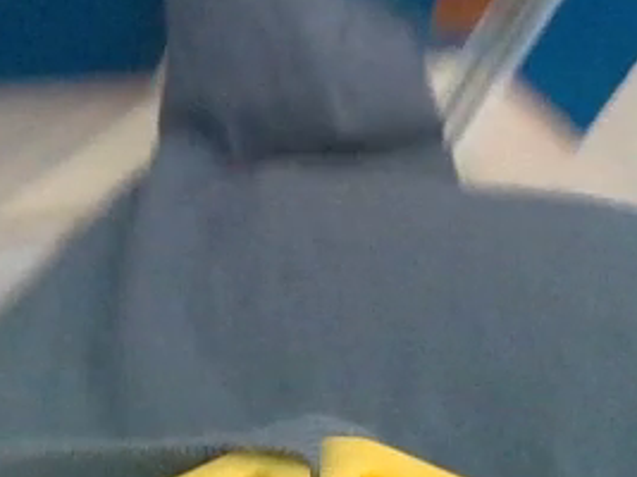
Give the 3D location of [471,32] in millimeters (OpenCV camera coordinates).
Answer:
(148, -200, 896)

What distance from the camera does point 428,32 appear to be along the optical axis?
0.84 metres

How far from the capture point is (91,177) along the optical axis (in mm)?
689

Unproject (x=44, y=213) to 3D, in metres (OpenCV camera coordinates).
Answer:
(-0.200, -0.019, 0.683)

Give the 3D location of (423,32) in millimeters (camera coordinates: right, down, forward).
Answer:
(95, -187, 839)

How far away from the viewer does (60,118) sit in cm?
62.2

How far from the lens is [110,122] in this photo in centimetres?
65.6

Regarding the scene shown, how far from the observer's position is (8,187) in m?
0.64

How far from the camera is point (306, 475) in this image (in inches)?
3.32

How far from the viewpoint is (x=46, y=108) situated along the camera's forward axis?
606mm

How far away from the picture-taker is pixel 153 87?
0.66 metres

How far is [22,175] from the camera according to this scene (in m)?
0.64
